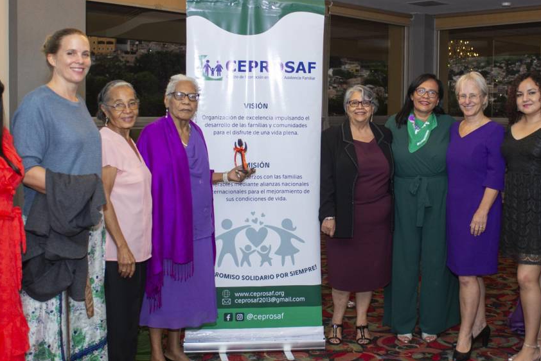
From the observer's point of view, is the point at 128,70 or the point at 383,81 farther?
the point at 383,81

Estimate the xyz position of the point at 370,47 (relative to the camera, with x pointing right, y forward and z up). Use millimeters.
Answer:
(1367, 9038, 1828)

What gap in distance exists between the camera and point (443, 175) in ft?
13.1

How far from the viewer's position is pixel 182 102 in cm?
337

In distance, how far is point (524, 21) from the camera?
8812mm

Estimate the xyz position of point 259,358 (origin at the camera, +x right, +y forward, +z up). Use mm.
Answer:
(-67, 3846, -1046)

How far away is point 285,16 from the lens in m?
3.90

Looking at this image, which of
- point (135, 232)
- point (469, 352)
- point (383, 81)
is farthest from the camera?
point (383, 81)

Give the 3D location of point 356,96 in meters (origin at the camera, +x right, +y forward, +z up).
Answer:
(0.51, 3.91, 0.50)

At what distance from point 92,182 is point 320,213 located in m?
1.68

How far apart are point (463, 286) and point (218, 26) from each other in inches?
83.1

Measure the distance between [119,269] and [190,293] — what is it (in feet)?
1.86

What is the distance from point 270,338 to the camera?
393 centimetres

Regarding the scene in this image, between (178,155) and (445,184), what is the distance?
5.48 ft

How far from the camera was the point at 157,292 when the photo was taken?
336 centimetres

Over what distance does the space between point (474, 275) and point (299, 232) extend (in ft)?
3.44

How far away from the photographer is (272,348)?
3920 mm

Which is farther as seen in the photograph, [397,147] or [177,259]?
[397,147]

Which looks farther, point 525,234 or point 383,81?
point 383,81

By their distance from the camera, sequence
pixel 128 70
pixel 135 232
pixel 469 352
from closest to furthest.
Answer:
pixel 135 232 < pixel 469 352 < pixel 128 70

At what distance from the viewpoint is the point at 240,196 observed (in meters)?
3.89

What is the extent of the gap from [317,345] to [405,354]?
0.52 meters

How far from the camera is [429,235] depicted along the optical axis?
159 inches
